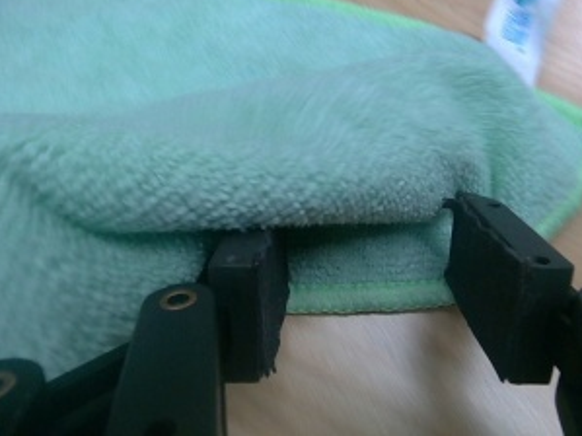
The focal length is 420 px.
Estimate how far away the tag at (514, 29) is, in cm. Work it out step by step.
Physical size ≈ 2.4 cm
Edge pixels: (484, 21), (546, 39)
Size in pixels = √((546 − 484)² + (39 − 21)²) = 65 px
Distance = focal length × physical size ÷ size in pixels = 420 × 2.4 ÷ 65 = 15.5 cm
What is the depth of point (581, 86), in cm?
14.5
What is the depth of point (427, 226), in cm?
9.8
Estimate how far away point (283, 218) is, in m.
0.085
